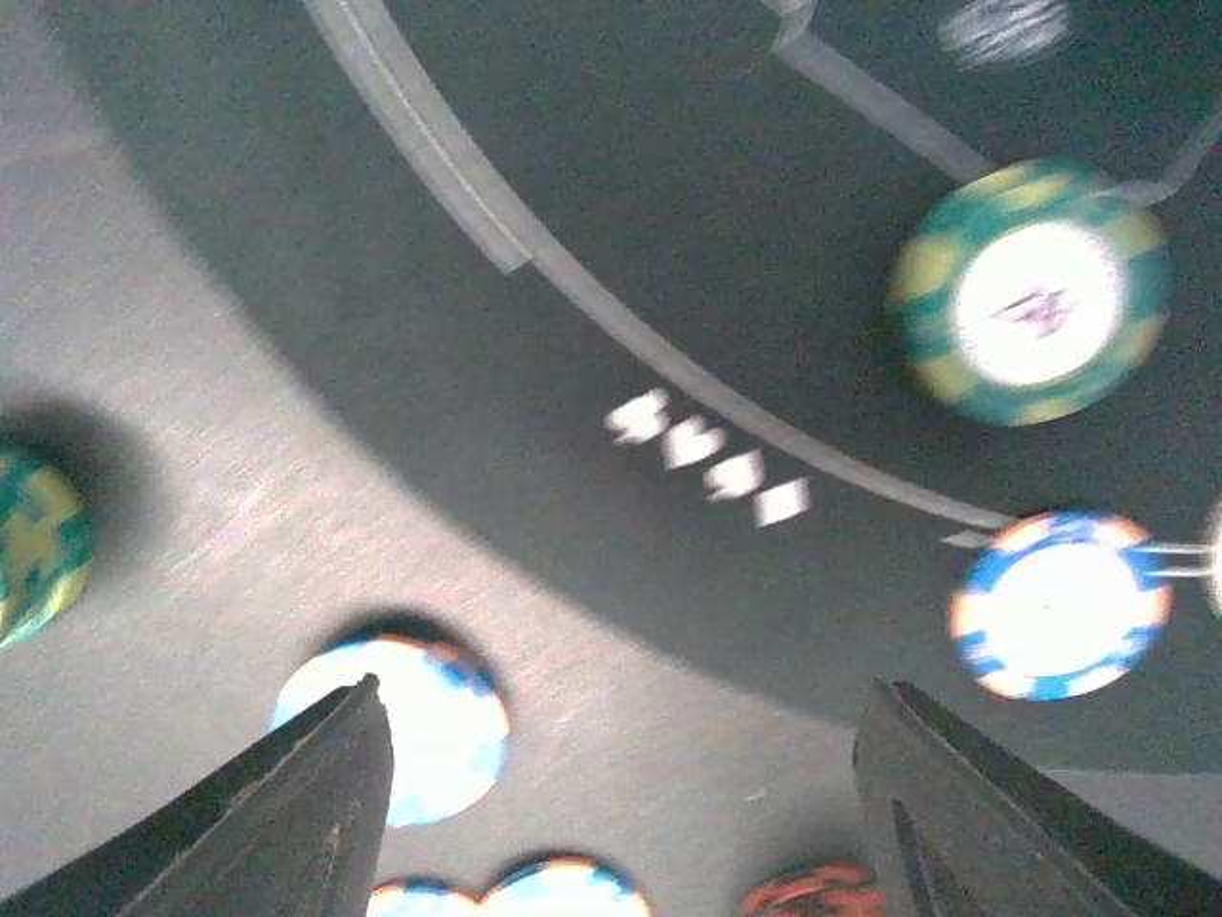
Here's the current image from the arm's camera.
<question>If the blue-and-white chip @ [1058, 610] were knocked straight sideways toward the closer of the photo's left and right edges, which edge would it head for, left or right?</question>
<answer>right</answer>
<question>Does nudging the blue-white chip @ [447, 717] toward the left edge of the picture mean closing in on the blue-and-white chip @ [1058, 610] sideways?</question>
<answer>no</answer>
